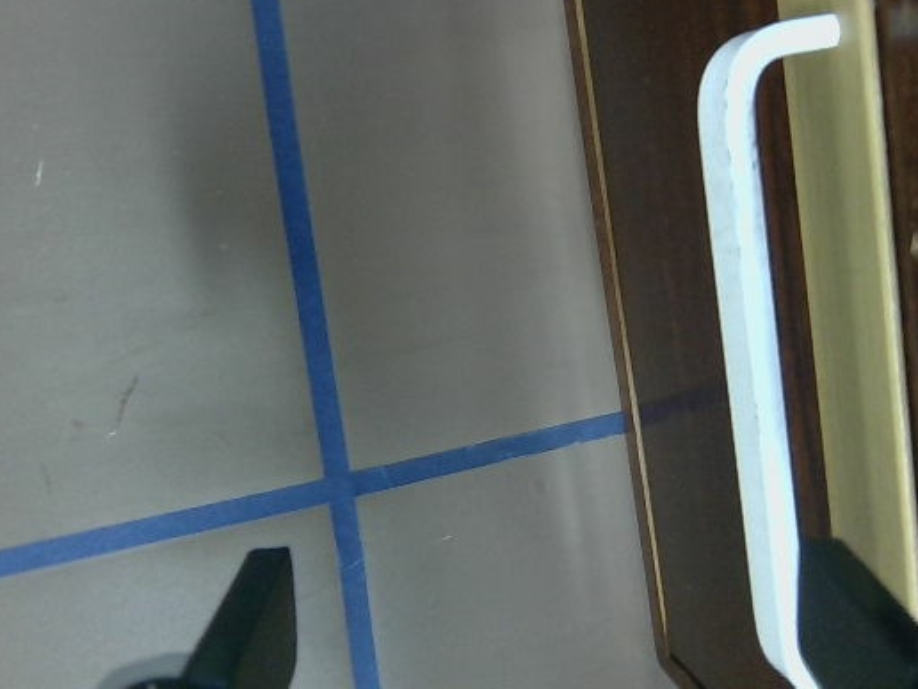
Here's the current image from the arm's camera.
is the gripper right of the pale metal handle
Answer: No
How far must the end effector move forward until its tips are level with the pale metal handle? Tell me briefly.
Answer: 3.1 centimetres along the approach axis.
